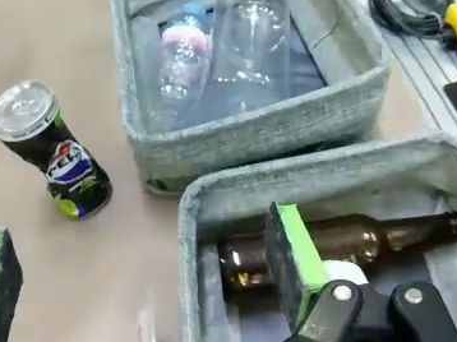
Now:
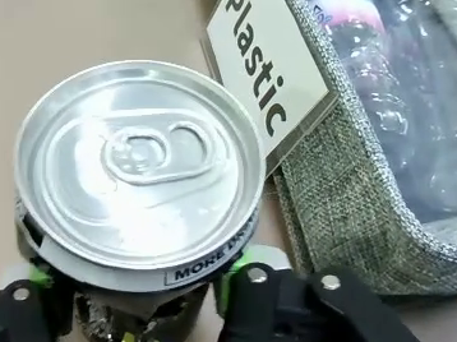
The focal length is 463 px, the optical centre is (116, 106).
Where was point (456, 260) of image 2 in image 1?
[148, 142]
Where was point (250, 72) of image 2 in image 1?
hidden
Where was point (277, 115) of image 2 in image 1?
hidden
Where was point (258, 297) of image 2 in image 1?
on the gripper
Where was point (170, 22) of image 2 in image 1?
[107, 60]
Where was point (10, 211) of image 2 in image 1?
[16, 164]
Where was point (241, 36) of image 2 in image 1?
hidden
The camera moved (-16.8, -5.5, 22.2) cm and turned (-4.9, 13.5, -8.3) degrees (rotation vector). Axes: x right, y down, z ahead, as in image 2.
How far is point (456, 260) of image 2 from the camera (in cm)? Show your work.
Match in image 1: (148, 142)
Lens distortion: too large to triangulate
Depth ≈ 11.5 cm
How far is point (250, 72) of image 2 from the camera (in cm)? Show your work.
Match in image 1: hidden, so can't triangulate
Depth ≈ 24.2 cm
